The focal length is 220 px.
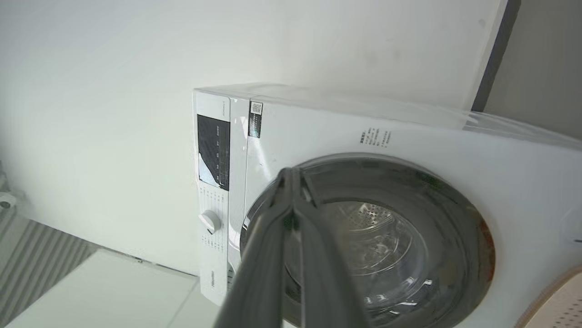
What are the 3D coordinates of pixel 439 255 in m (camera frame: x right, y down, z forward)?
(0.294, 0.184, 0.430)

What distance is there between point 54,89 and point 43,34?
0.299 metres

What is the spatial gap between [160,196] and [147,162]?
0.222 m

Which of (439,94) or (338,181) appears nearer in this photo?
(338,181)

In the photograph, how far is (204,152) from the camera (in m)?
0.494

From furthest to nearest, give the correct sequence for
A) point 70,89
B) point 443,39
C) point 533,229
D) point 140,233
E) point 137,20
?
1. point 140,233
2. point 70,89
3. point 137,20
4. point 443,39
5. point 533,229

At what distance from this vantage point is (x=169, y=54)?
40.86 inches

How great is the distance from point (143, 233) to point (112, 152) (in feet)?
1.885

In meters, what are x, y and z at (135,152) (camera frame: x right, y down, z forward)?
(-0.884, -0.052, 1.277)

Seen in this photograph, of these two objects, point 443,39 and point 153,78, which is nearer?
point 443,39

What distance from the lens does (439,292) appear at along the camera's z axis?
45.2cm

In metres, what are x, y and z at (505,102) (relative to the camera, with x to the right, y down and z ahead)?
(0.743, -0.203, 0.735)

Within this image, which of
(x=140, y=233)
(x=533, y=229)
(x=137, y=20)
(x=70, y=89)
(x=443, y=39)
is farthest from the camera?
(x=140, y=233)

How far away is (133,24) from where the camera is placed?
3.344 feet

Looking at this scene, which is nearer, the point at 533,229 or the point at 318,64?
the point at 533,229

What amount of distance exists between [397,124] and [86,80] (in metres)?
1.563

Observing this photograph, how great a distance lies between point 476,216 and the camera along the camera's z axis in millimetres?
362

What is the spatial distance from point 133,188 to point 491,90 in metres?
1.867

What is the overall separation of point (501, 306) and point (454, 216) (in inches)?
11.95

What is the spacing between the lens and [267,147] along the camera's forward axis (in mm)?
439

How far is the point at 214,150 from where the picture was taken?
0.479 m

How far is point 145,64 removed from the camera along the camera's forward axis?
1.077 m

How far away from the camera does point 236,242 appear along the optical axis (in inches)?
21.58
